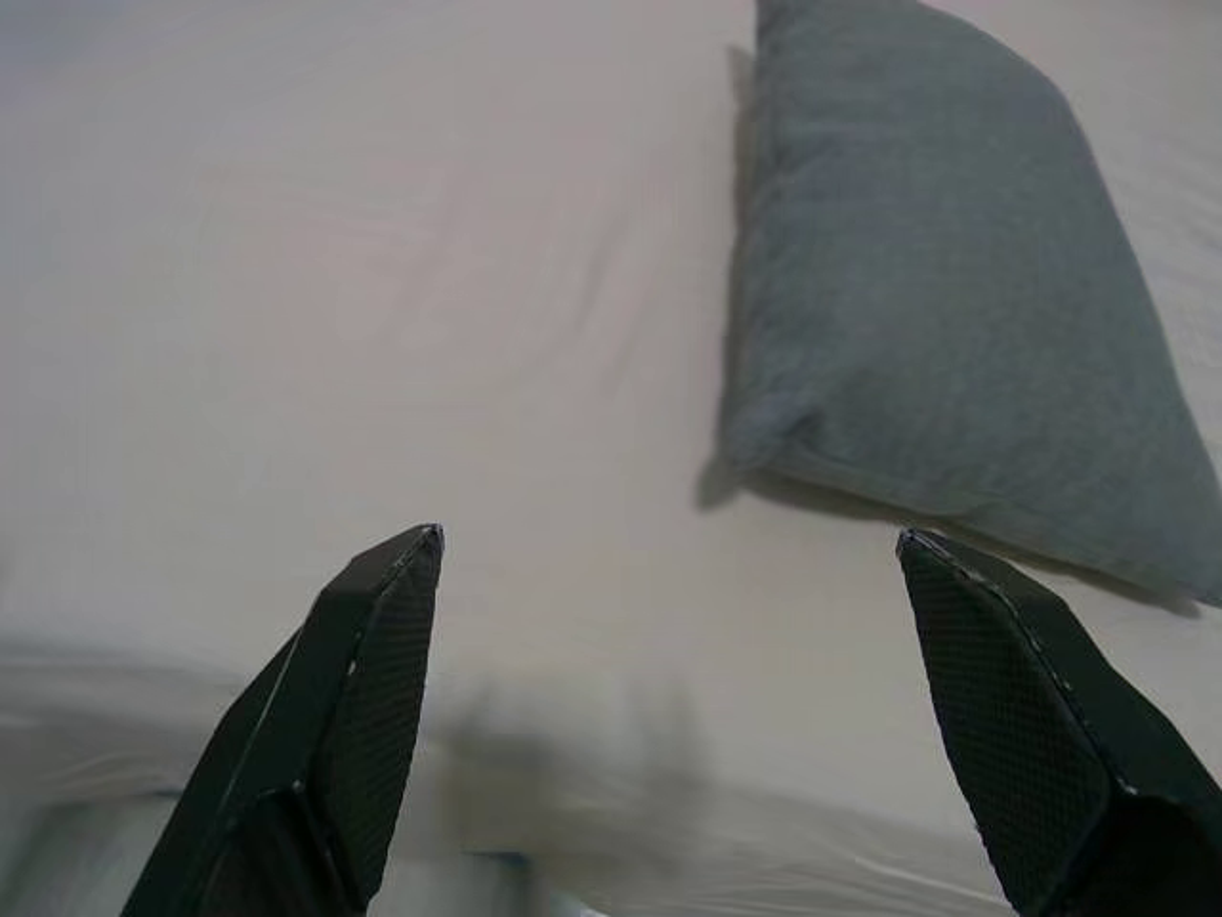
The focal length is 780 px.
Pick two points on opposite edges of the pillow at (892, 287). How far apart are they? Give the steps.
True span ≈ 18.9 cm
Edge pixels: (741, 275), (1152, 309)
Span in pixels = sqrt((1152 - 741)^2 + (309 - 275)^2) = 412 px
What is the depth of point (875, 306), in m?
0.308
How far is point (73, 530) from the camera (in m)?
0.342
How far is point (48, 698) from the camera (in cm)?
31.6
